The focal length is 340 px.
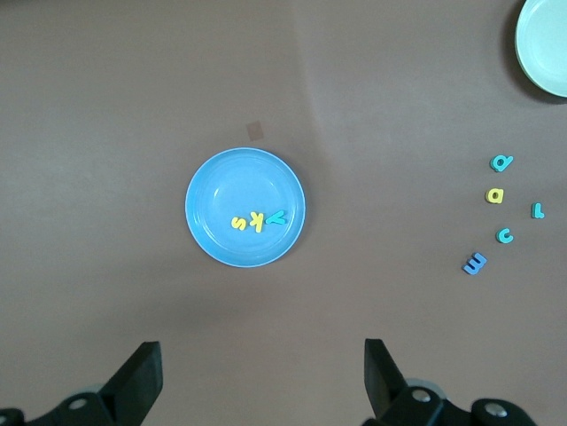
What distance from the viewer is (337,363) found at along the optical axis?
61.7cm

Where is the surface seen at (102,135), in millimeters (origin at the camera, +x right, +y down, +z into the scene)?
(-315, -139, 584)

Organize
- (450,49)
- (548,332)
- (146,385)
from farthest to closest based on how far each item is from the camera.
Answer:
(548,332) > (450,49) > (146,385)

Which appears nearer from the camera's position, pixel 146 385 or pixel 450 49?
pixel 146 385

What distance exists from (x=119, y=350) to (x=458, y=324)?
0.61 meters

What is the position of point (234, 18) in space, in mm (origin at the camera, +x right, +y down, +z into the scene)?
(-85, -325, 559)

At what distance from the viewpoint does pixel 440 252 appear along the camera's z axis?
0.59 meters

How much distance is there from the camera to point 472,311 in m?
0.60

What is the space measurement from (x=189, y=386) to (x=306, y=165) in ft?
1.49

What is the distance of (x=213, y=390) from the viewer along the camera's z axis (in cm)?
62.8

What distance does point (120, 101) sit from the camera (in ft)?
1.89

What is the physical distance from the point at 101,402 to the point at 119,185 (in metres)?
0.55

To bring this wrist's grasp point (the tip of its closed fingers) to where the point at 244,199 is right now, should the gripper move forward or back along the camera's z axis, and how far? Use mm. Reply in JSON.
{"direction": "forward", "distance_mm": 421}

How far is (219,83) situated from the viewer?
0.57m

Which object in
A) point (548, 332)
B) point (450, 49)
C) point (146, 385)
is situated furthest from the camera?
point (548, 332)

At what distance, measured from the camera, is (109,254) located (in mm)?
606

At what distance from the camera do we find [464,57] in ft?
1.83

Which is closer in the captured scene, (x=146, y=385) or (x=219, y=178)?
(x=146, y=385)

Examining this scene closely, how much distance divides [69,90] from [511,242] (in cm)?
79.9

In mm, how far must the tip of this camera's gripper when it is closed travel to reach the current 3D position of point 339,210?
442

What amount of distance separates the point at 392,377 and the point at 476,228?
0.55 m

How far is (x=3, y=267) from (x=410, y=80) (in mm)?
783

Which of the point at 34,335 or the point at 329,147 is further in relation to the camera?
the point at 34,335

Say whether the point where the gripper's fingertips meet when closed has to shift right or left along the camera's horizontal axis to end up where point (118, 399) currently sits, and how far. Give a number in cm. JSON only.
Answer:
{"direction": "left", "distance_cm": 4.6}

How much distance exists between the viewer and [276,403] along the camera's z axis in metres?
0.63

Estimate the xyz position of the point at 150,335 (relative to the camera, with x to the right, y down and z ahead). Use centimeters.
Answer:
(-24.7, 21.4, 62.0)

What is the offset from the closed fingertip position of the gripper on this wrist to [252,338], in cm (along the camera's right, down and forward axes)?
(-5.0, 15.6, 45.2)
